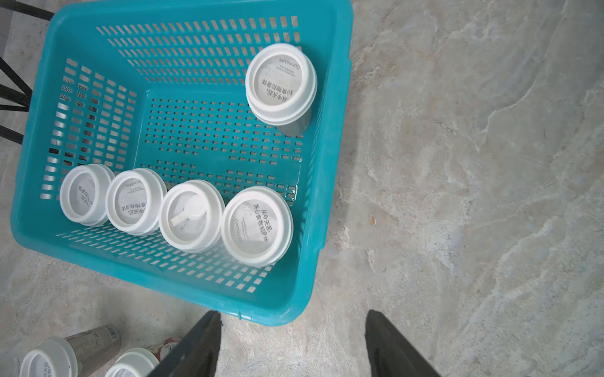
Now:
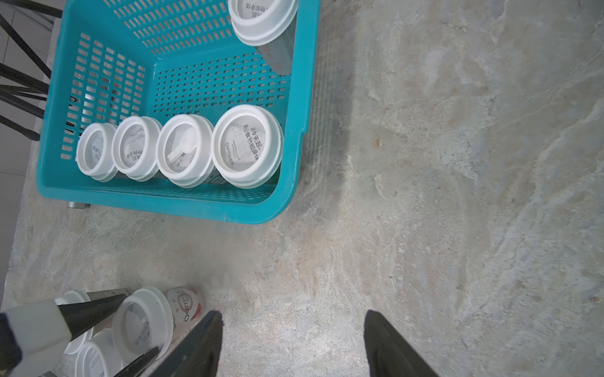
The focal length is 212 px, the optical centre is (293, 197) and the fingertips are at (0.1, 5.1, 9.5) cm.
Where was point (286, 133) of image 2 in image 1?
[305, 245]
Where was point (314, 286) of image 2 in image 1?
[306, 344]
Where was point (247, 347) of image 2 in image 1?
out of view
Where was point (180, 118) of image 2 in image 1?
[186, 186]
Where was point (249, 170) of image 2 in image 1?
[260, 257]
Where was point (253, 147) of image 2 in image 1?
[263, 229]
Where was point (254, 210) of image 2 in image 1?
[269, 313]
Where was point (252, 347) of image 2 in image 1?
out of view
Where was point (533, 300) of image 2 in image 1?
[485, 374]
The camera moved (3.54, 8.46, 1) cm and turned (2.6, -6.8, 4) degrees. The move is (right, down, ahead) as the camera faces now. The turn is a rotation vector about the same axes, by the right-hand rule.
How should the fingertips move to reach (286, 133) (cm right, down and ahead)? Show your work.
Match in image 1: (305, 245)
Lens distortion: small
Corrected for the turn = (305, 245) rotated by (-2.6, 6.8, -4) degrees = (335, 254)
Parallax in y = 254 - 133 = 121 px
Pixels from centre = 254 - 197 = 57 px
Depth = (focal length · move down - pixels from centre · move ahead) / parallax = (212 · 8.46 - 57 · 1) / 121 = (1793.52 - 57) / 121 = 1736.52 / 121 = 14.4 cm
Right of the camera ≈ -0.5 cm
Down from the camera ≈ -4.1 cm
From the fingertips = (right, down, depth) - fingertips = (-0.5, -4.1, 14.4) - (0.1, 5.1, 9.5) = (-0.6, -9.2, 4.9) cm
If I closed now, would that point be between the fingertips? no
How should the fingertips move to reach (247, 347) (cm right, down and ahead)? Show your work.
Match in image 1: out of view, so can't triangulate
Depth by eye ≈ 26.0 cm
Right of the camera ≈ -5.7 cm
Down from the camera ≈ 17.2 cm
From the fingertips = (right, down, depth) - fingertips = (-5.7, 17.2, 26.0) - (0.1, 5.1, 9.5) = (-5.8, 12.1, 16.5) cm
If I closed now, would that point be between the fingertips? no
